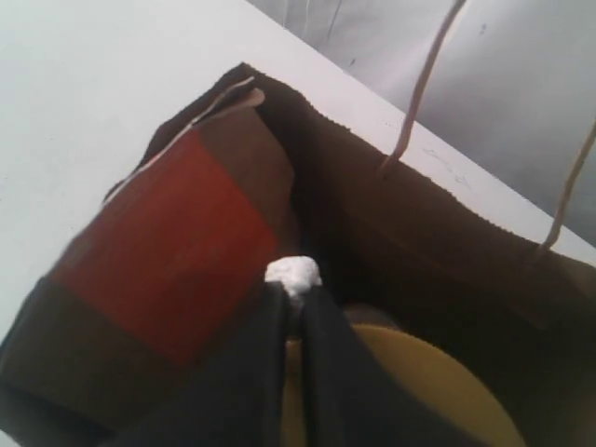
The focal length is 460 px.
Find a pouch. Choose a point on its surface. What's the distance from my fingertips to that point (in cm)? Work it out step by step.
Where the fingertips would meet: pixel (294, 325), depth ≈ 12.0 cm
Pouch: pixel (178, 252), depth ≈ 16.4 cm
Forward = object depth - fingertip depth = 16.4 - 12.0 = 4.4 cm
Right of the fingertips ≈ -4.2 cm
Down from the fingertips ≈ -1.4 cm
Distance = sqrt(forward^2 + right^2 + down^2) = sqrt(4.4^2 + (-4.2)^2 + (-1.4)^2) = 6.2 cm
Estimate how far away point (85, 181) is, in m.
0.448
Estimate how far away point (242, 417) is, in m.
0.065
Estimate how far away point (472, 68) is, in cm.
56.9
